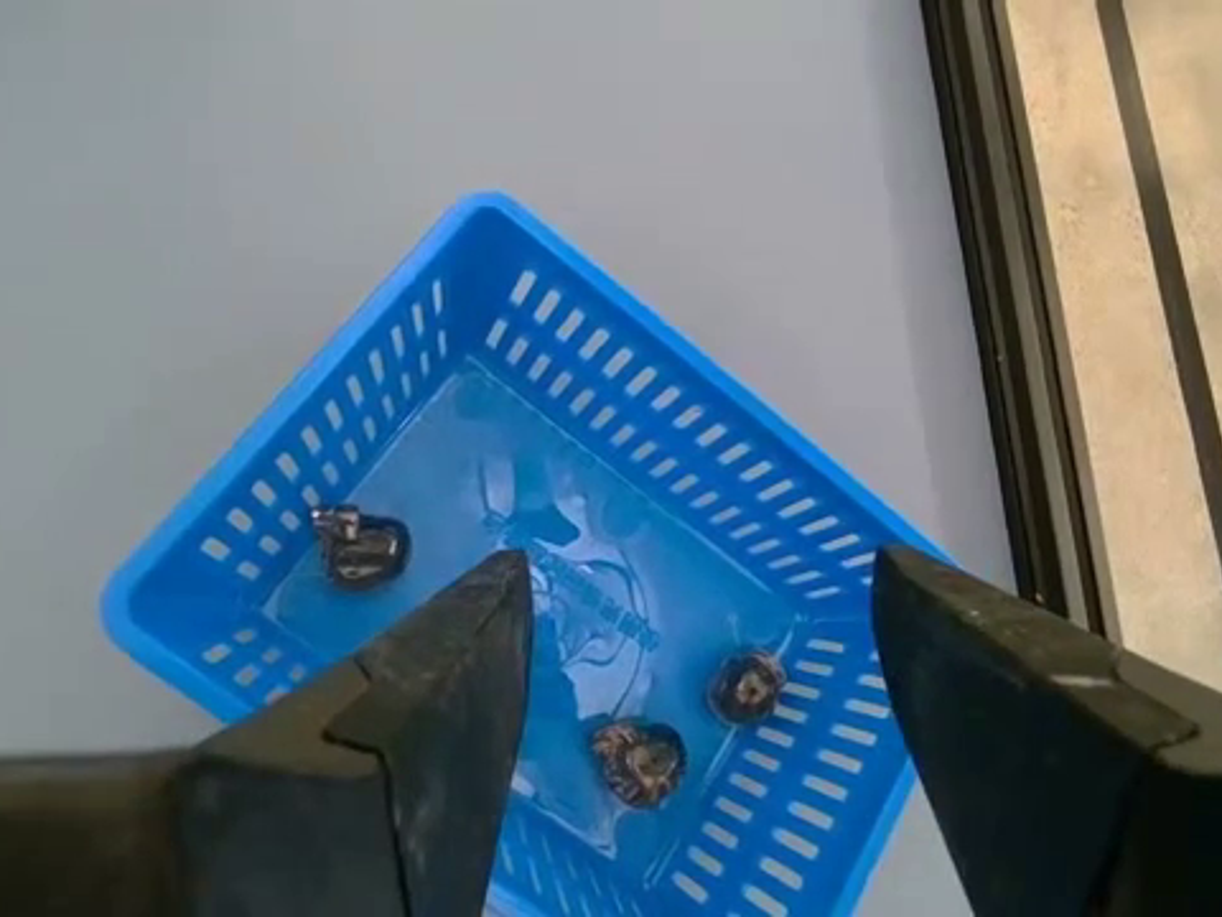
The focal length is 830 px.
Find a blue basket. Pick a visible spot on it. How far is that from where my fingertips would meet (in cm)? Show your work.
Where the fingertips would meet: pixel (696, 601), depth ≈ 10.9 cm
Blue basket: pixel (507, 411), depth ≈ 22.4 cm
Ahead = object depth - fingertip depth = 22.4 - 10.9 = 11.5 cm
Right of the fingertips ≈ -4.0 cm
Down from the fingertips ≈ -3.2 cm
Total distance = √(ahead² + right² + down²) = √(11.5² + (-4.0)² + (-3.2)²) = 12.6 cm
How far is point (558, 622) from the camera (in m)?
0.216
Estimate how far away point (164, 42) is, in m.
0.216
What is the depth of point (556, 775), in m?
0.209
